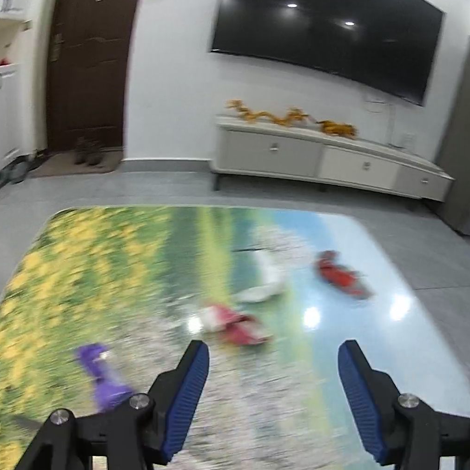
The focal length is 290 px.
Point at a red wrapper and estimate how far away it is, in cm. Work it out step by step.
Position in the image: (340, 276)
Endpoints: (318, 254), (363, 299)
Size in the image = √((363 - 318)² + (299 - 254)²) = 64 px
Real size ≈ 8.8 cm
Depth = focal length × real size / size in the image = 290 × 8.8 / 64 = 39.9 cm
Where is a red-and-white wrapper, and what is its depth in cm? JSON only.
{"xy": [234, 323], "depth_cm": 26.8}
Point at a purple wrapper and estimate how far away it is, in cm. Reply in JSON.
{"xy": [102, 372], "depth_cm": 19.5}
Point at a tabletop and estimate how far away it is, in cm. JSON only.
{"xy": [60, 260], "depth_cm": 31.7}
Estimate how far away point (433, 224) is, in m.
1.971
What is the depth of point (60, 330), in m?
0.241
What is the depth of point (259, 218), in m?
0.487
